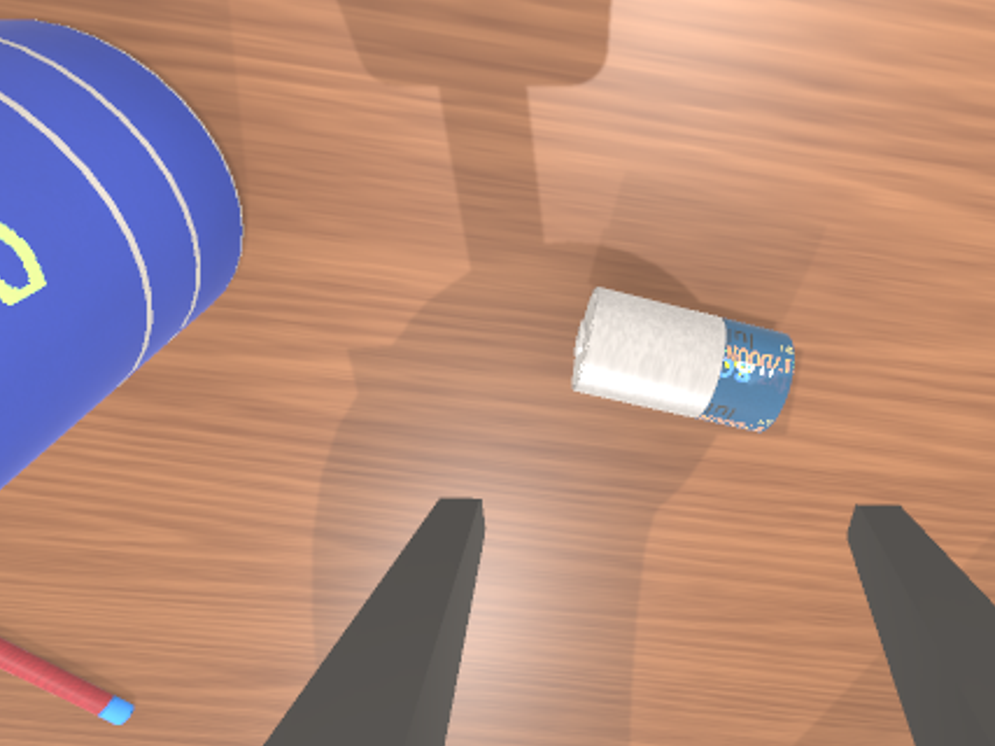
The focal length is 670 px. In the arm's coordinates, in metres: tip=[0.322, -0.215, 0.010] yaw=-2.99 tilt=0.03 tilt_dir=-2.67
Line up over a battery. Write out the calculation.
Battery: pixel (681, 362)
Where the gripper would land: (647, 371)
Offset right in the image ≈ 0.008 m
Offset up in the image ≈ 0.002 m
Image right, in the arm's axes = (cos(yaw), sin(yaw)) = (cos(-2.99), sin(-2.99)) = (-0.989, -0.151)
Image up, in the arm's axes = (-sin(yaw), cos(yaw)) = (0.151, -0.989)
Move = offset right × image right + offset up × image up = 0.008 × (-0.989, -0.151) + 0.002 × (0.151, -0.989) = (-0.008, -0.003) m
Target = tip + move = (0.322, -0.215) + (-0.008, -0.003) = (0.314, -0.218) m
Distance to move = √((-0.008)² + (-0.003)²) = 0.009 m
Lined up before the move (within 0.02 m)? 0.009 < 0.02, so yes
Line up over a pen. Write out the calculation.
Pen: pixel (8, 656)
Where the gripper would land: (647, 371)
Offset right in the image ≈ -0.227 m
Offset up in the image ≈ -0.130 m
Image right, in the arm's axes = (cos(yaw), sin(yaw)) = (cos(-2.99), sin(-2.99)) = (-0.989, -0.151)
Image up, in the arm's axes = (-sin(yaw), cos(yaw)) = (0.151, -0.989)
Move = offset right × image right + offset up × image up = -0.227 × (-0.989, -0.151) + (-0.130) × (0.151, -0.989) = (0.205, 0.163) m
Target = tip + move = (0.322, -0.215) + (0.205, 0.163) = (0.527, -0.052) m
Distance to move = √(0.205² + 0.163²) = 0.262 m
Lined up before the move (within 0.02 m)? 0.262 ≥ 0.02, so no
